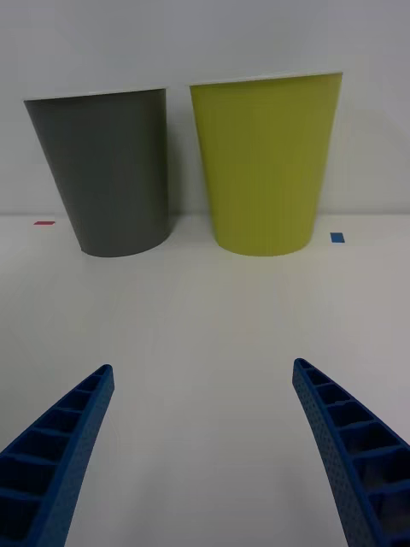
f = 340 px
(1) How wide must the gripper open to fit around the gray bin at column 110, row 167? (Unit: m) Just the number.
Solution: 0.166
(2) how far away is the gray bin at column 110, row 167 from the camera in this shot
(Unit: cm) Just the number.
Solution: 45.1
